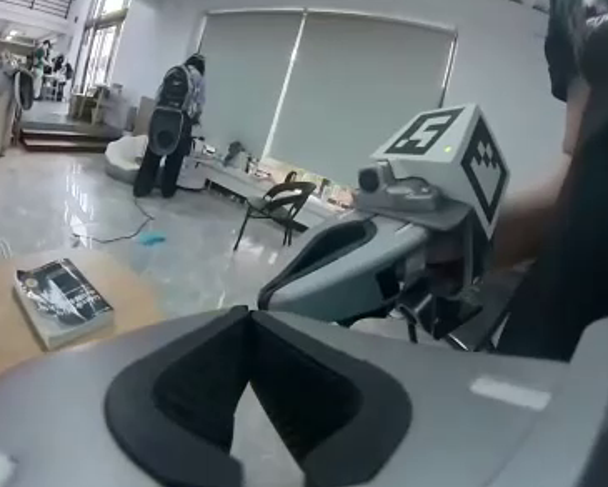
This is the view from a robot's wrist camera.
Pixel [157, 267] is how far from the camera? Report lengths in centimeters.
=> 148.1
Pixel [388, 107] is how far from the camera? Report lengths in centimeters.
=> 248.4
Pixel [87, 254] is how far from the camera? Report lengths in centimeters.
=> 68.1
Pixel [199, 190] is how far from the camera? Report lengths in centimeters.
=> 304.4
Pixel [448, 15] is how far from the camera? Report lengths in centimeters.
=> 183.7
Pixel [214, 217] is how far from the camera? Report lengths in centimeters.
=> 252.7
